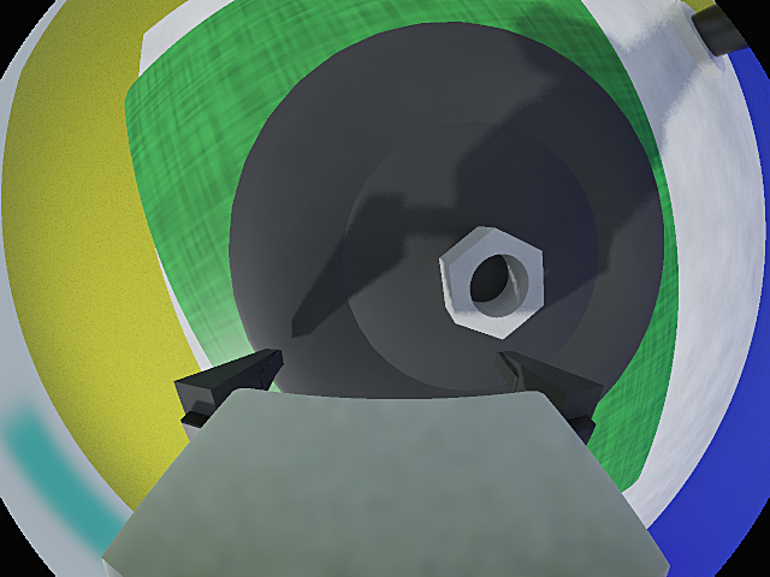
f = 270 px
Next target the spot at column 615, row 250: what gripper-frame move gets the fingertips there? Reply in plain English.
I'd say 4.7 inches to the right, 1.9 inches up and 0.5 inches forward.
To center the gripper's aim on the nut, which vertical direction in the camera picture? Reply in plain English.
Shift up, then it points at the nut.
Relative to where the hand is now, is the nut left or right? Reply in plain English.
Right, judging by the image.
What planar move lines the claw up with the plate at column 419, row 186, no forward motion? Reply in plain English.
0.5 inches to the right and 2.7 inches up should do it.
Which way should I jog the tool to line it up with the spot at column 415, row 97, left or right? Reply in plain English.
Right!
I'm the arm. In my wrist camera, how far is the spot at column 415, row 97 above or below where I'm pointing? Reply in plain English.
That's 4.3 inches up, gripper frame.
Work out where to send the fingers, relative to themselves, to reach the spot at column 457, row 232. Reply in plain English.
Looks like 1.1 inches to the right, 2.0 inches up and 0.7 inches forward.
